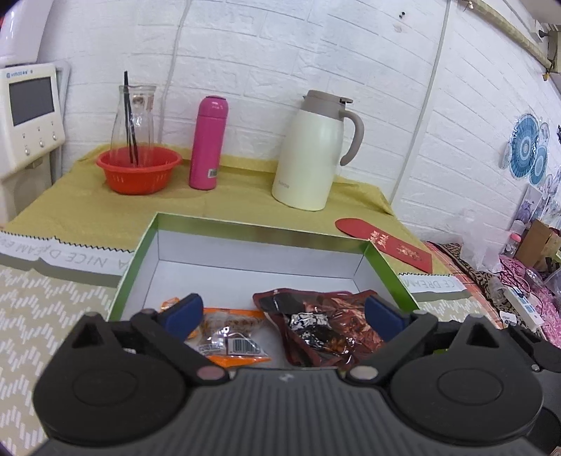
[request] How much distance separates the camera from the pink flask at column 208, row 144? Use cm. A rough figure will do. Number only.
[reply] 49
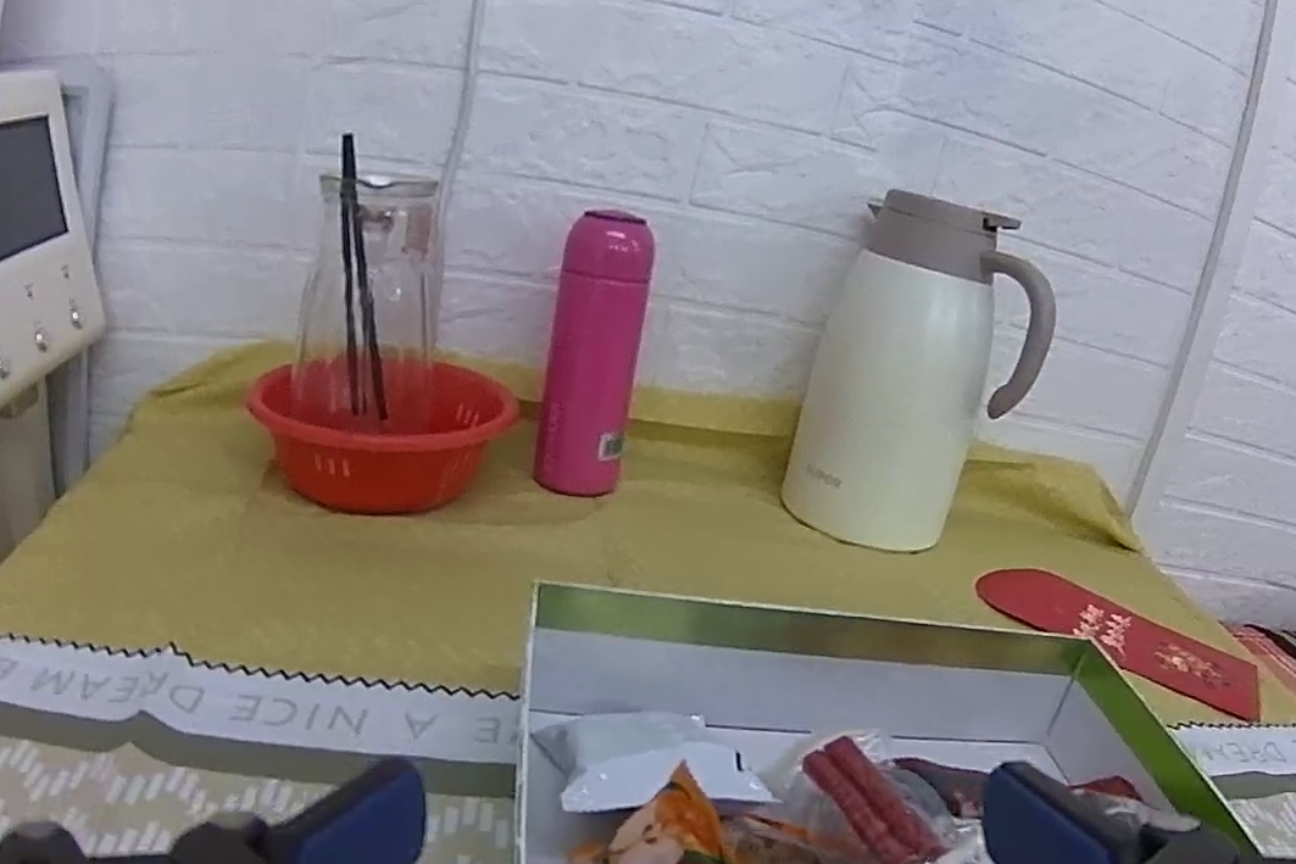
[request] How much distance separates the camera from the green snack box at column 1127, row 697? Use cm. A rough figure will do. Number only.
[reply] 39
